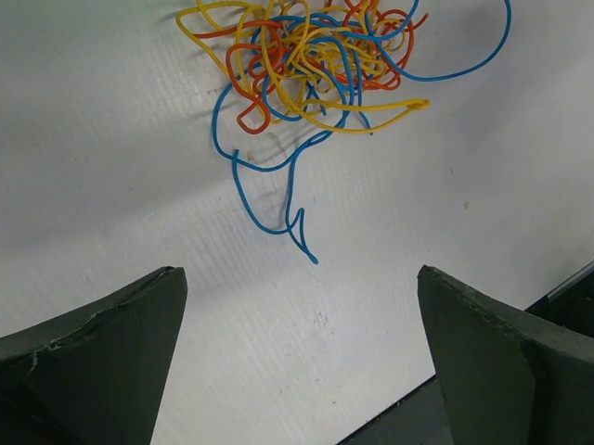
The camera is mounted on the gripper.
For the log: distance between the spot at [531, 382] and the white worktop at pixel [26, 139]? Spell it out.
Eighteen centimetres.
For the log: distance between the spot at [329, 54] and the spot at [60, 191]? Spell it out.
Thirteen centimetres.
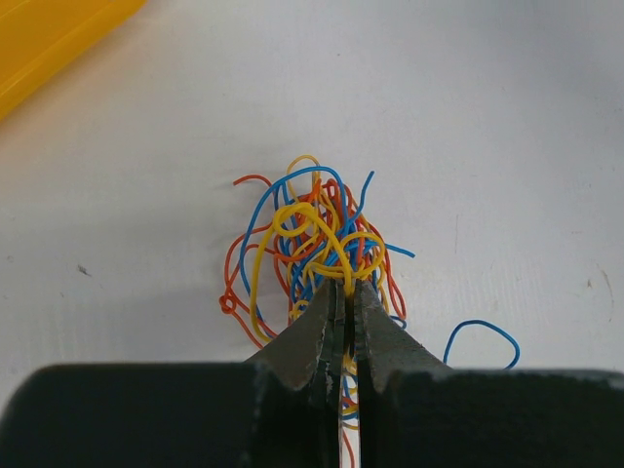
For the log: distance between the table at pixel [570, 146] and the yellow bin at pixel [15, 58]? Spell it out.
Thirty-two centimetres.
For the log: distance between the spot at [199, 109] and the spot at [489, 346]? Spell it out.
Twenty-two centimetres.
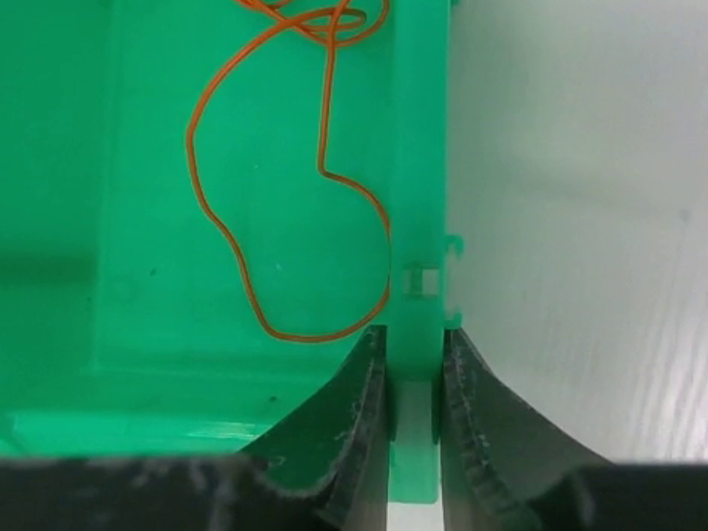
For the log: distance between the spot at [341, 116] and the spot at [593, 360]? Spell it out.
Eleven centimetres.
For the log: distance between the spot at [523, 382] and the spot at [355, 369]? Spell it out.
Nine centimetres.
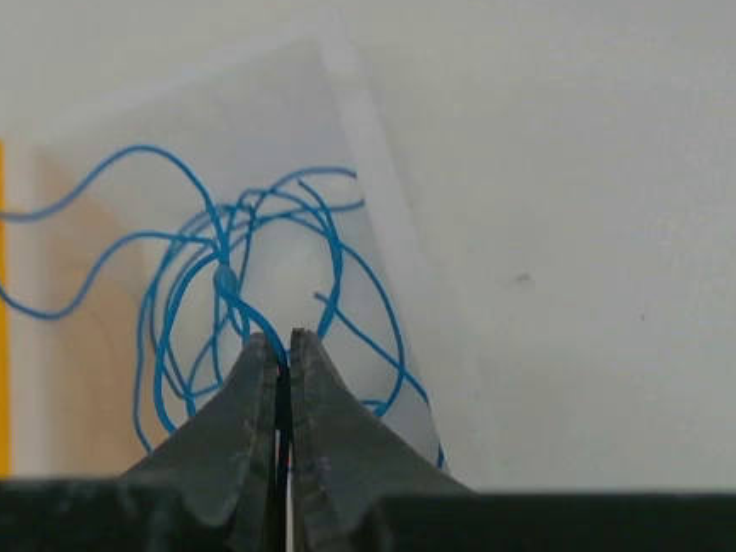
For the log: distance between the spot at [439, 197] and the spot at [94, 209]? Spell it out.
Thirteen centimetres.
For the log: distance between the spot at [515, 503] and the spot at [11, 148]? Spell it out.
Twenty-four centimetres.
